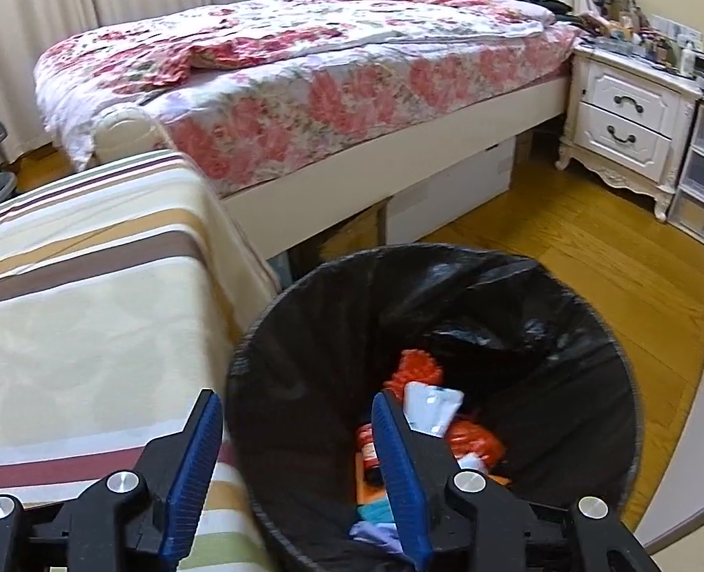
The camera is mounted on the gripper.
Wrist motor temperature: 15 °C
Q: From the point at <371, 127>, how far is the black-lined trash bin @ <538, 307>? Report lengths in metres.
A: 0.658 m
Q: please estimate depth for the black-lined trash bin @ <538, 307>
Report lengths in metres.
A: 0.308 m
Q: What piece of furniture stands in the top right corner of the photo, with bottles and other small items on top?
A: A white nightstand
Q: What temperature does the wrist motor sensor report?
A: The wrist motor sensor reports 15 °C.
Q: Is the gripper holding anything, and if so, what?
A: No, the gripper's fingers are open with nothing held between them.
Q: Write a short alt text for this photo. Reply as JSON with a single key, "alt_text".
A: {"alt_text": "A robot gripper in a bedroom with a wooden floor, with a floral-covered bed and a striped cloth nearby."}
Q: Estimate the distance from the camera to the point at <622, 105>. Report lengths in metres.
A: 1.256 m
